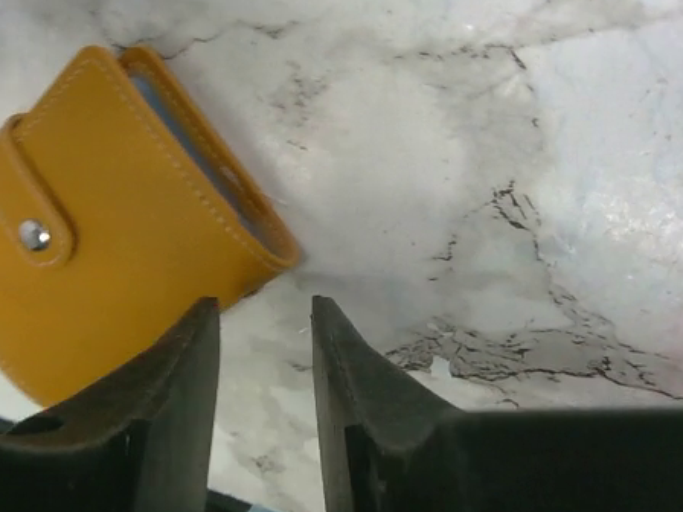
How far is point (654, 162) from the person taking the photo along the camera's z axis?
0.466 feet

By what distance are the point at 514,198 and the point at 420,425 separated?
0.09 metres

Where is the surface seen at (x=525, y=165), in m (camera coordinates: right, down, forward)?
(0.044, -0.022, 0.149)

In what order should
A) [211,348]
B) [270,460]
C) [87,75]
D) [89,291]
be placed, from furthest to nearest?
[270,460], [89,291], [87,75], [211,348]

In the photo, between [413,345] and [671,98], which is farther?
[413,345]

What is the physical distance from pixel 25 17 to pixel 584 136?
0.15m

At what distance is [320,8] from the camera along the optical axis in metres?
0.14

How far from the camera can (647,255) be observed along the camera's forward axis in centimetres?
15.0

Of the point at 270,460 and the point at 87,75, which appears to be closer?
the point at 87,75

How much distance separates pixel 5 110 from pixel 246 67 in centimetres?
8.2

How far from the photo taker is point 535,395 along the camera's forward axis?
0.559ft

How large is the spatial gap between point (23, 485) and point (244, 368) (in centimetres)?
14.8

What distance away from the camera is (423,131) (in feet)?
0.49

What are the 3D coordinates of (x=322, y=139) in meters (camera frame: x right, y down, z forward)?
(-0.005, -0.031, 0.157)

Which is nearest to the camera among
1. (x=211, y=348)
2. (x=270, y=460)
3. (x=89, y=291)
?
(x=211, y=348)

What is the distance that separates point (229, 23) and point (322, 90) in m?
0.03

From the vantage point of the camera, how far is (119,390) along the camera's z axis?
0.286ft

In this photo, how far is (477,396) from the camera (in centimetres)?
17.5

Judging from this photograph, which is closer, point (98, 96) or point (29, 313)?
point (98, 96)

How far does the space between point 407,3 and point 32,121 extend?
0.10m

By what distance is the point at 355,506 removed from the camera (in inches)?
2.24

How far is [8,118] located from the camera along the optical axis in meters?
0.18

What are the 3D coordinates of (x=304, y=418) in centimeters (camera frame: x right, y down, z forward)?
(-1.2, 5.1, 19.2)
